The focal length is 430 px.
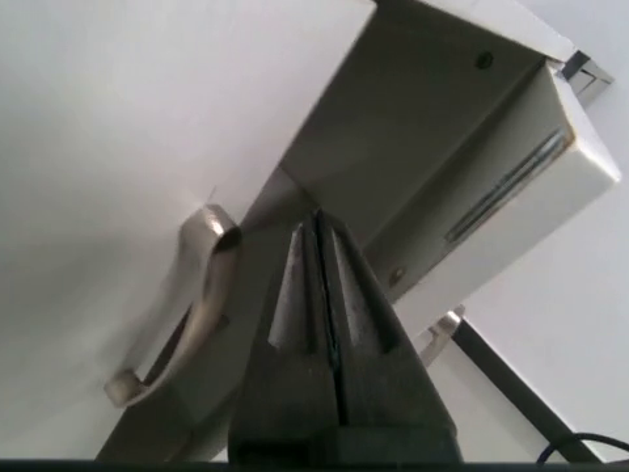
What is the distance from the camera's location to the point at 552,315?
1.169 m

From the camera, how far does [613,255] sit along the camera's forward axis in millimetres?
1054

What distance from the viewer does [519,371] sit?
1.242m

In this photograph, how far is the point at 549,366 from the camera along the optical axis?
1.214 metres

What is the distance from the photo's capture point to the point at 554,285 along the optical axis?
1.144 meters

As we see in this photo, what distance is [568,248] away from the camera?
1102 millimetres

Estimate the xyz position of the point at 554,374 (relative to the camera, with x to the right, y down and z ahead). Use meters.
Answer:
(0.652, 0.378, 1.204)

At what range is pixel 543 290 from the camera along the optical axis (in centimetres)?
116.4

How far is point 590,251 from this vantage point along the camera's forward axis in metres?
1.077

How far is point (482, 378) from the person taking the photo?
1.282m

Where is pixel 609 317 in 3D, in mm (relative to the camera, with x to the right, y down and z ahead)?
(725, 203, 1099)

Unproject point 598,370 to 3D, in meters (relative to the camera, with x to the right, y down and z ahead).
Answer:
(0.718, 0.343, 1.129)

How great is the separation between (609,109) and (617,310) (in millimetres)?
478
